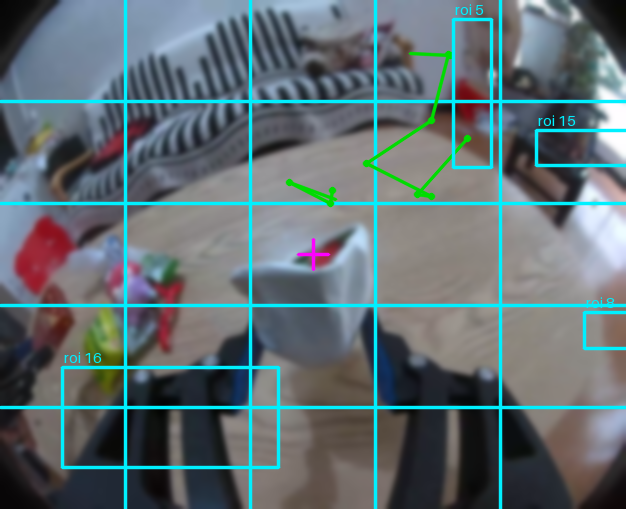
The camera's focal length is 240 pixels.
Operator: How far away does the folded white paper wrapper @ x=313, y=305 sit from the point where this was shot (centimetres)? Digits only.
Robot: 8.9
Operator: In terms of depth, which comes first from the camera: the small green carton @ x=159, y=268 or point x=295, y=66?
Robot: small green carton @ x=159, y=268
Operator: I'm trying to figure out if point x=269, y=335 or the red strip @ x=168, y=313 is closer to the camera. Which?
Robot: point x=269, y=335
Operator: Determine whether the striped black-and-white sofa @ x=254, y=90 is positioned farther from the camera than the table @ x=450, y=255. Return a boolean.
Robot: True
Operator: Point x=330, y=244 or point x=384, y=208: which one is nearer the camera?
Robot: point x=330, y=244
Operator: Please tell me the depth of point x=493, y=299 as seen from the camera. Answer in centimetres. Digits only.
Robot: 17.9
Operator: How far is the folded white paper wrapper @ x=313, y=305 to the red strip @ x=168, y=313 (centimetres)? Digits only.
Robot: 21.2
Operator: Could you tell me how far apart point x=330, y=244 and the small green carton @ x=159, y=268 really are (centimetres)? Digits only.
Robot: 25.4
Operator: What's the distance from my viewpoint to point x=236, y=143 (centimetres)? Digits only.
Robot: 70.8
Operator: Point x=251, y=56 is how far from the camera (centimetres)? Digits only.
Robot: 87.2
